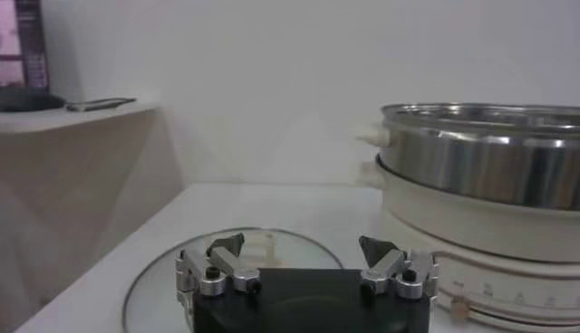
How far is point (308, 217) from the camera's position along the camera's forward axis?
23.14 inches

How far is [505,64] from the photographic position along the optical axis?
64.4cm

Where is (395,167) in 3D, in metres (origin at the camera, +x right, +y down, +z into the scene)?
(0.132, 0.000, 0.378)

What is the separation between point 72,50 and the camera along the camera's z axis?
2.373ft

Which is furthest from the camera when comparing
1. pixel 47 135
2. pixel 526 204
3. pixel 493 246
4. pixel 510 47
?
pixel 47 135

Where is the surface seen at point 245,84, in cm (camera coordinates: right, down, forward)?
(-11.0, -19.8, 70.7)

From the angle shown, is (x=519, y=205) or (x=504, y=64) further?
(x=504, y=64)

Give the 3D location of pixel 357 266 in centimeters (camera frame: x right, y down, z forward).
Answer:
(9.6, 14.4, 43.4)

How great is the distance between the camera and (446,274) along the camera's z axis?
0.331m

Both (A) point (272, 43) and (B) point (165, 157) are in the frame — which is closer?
(A) point (272, 43)

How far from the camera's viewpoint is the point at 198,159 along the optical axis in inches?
30.49

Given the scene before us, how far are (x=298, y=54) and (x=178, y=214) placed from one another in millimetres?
435

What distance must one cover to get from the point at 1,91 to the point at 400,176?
0.671 metres

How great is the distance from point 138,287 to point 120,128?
1.681 ft

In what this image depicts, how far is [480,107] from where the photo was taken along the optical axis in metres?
0.483

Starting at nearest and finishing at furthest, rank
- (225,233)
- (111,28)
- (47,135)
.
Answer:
(225,233) < (111,28) < (47,135)

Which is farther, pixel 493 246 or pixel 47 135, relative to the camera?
pixel 47 135

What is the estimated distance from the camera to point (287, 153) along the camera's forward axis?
74.7cm

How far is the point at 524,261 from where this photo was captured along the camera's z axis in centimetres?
29.3

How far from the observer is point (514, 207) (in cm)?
27.5

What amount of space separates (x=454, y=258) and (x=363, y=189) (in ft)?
1.326

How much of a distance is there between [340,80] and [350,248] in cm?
38.9

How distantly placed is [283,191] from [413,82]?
1.280ft
